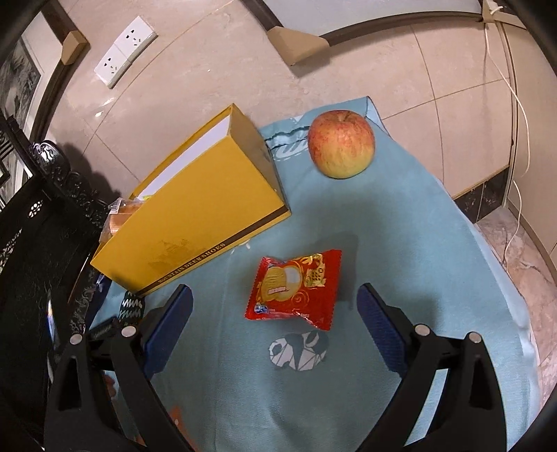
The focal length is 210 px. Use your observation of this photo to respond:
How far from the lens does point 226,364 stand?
166 mm

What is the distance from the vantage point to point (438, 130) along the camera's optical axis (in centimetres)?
41.8

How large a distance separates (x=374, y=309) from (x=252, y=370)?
0.400ft

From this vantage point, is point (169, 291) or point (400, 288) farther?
point (169, 291)

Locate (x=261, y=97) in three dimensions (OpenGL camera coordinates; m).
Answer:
(-0.029, 0.269, -0.383)

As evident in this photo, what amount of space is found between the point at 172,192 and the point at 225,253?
0.351 feet

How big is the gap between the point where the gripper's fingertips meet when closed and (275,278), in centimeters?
4.5

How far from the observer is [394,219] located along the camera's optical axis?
0.17 meters

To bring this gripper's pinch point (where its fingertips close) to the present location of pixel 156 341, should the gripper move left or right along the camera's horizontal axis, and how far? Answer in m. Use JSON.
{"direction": "left", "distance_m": 0.049}

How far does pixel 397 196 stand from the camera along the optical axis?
0.587 ft

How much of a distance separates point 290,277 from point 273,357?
0.07 metres

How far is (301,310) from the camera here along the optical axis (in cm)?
14.2

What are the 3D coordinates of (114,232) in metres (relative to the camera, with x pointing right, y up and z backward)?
(-0.225, -0.006, -0.236)

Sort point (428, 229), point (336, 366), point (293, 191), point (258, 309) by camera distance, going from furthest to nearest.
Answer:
point (293, 191) → point (258, 309) → point (428, 229) → point (336, 366)

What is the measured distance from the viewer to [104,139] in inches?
15.39

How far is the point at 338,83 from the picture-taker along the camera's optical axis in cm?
36.1

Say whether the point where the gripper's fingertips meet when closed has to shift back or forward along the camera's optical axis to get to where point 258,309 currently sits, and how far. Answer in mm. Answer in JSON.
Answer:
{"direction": "forward", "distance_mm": 46}

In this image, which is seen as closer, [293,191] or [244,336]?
[244,336]

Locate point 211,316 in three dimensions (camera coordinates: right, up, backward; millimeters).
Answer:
(-72, -98, -215)

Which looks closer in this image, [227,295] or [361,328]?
[361,328]

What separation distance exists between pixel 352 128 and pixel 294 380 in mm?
228

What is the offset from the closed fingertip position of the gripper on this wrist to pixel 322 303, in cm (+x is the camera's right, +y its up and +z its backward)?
(3.2, -1.7, -1.4)

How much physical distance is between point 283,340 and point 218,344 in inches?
2.91

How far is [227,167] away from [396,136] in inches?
18.13

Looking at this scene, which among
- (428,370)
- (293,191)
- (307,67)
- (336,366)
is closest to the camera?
(428,370)

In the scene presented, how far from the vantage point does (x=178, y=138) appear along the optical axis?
42.8 cm

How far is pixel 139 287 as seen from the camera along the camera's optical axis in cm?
30.4
